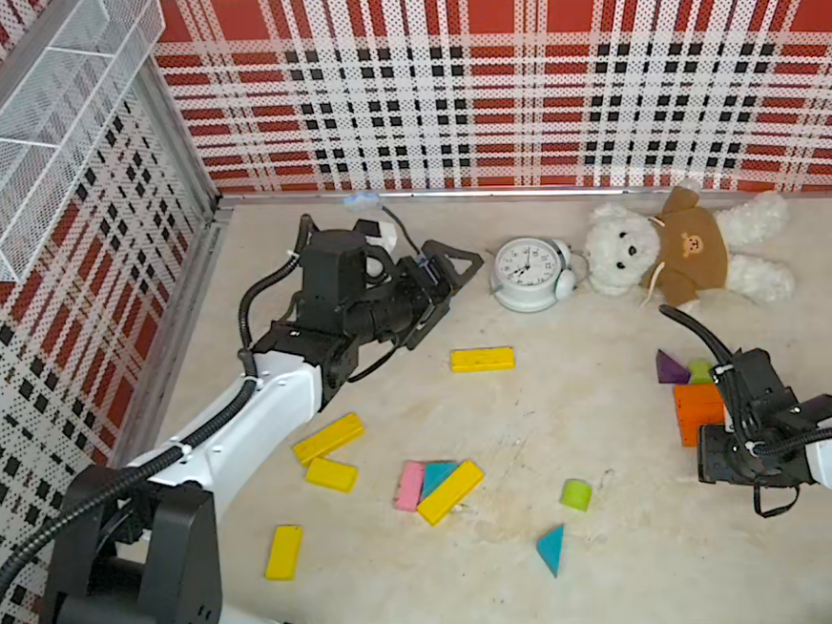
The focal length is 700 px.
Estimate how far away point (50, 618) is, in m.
0.44
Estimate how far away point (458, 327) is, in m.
1.05
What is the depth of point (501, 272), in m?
1.07
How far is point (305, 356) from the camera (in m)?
0.62
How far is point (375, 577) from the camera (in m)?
0.84
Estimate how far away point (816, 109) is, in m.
1.15
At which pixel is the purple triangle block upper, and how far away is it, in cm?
(668, 372), 99.7 cm
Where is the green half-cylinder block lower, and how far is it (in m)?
(578, 495), 0.895 m
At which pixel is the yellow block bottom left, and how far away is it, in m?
(285, 544), 0.850 m
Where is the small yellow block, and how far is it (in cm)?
(329, 475), 90.7 cm
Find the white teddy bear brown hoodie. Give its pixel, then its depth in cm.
(693, 244), 106.3 cm
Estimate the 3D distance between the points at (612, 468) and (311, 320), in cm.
45.6
